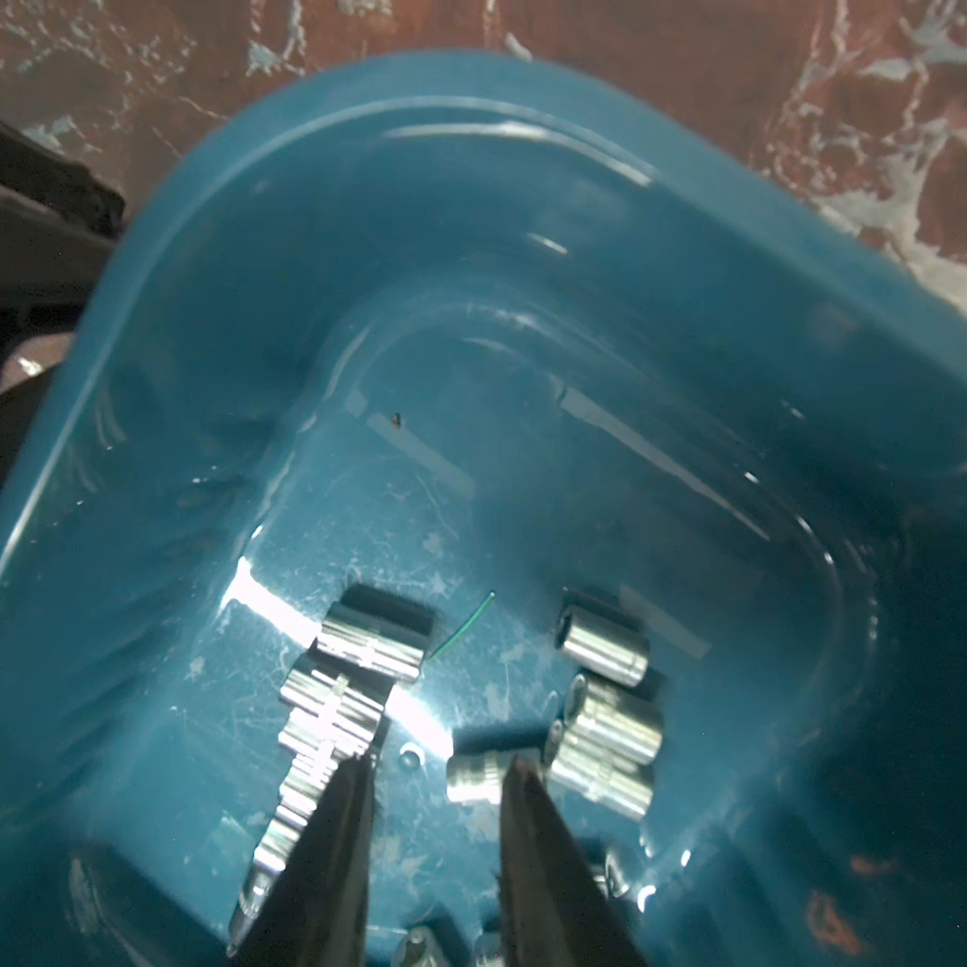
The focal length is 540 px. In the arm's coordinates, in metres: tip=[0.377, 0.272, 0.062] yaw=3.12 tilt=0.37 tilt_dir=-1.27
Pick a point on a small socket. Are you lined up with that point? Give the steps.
Small socket: pixel (471, 780)
Where the gripper would land: (455, 666)
Gap right in the image ~ 0.005 m
Gap up in the image ~ -0.024 m
Image right, in the arm's axes = (cos(yaw), sin(yaw)) = (cos(3.12), sin(3.12)) = (-1.000, 0.022)
Image up, in the arm's axes = (-sin(yaw), cos(yaw)) = (-0.022, -1.000)
Move = gap right * image right + gap up * image up = 0.005 * (-1.000, 0.022) + (-0.024) * (-0.022, -1.000) = (-0.004, 0.024) m
New position = tip + move = (0.377, 0.272) + (-0.004, 0.024) = (0.373, 0.296) m
Distance to move = sqrt((-0.004)**2 + 0.024**2) = 0.024 m
Lined up (within 0.02 m)? 0.024 >= 0.02, so no
